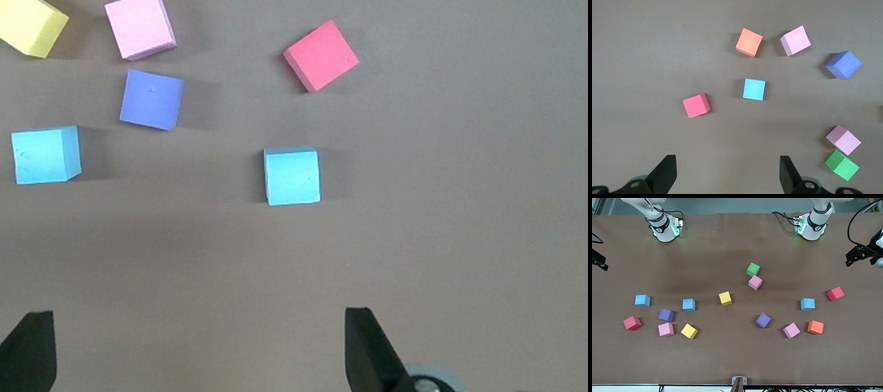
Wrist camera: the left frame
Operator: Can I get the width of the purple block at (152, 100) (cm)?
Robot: 6.6 cm.
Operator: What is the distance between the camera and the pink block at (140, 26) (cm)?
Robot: 55.9 cm.
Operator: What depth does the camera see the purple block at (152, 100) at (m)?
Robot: 0.566 m.
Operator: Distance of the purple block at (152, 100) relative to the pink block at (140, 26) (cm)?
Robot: 8.5 cm.
